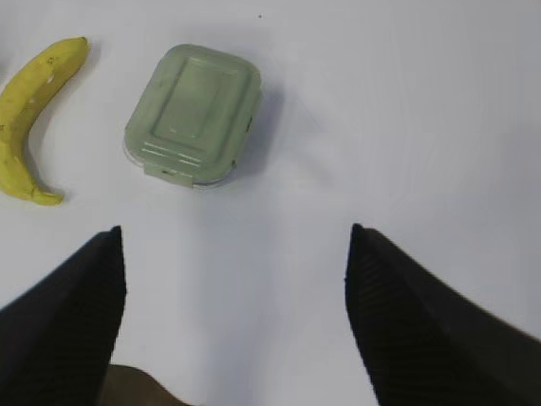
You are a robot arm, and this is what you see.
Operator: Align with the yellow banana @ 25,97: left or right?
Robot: left
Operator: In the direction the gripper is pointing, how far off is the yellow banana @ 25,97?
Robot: 34.1 centimetres
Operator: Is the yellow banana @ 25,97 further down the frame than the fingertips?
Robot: no
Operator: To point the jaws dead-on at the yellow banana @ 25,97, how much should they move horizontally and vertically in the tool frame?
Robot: 19.5 centimetres to the left, 5.7 centimetres down
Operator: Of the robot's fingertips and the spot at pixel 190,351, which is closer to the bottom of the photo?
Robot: the spot at pixel 190,351
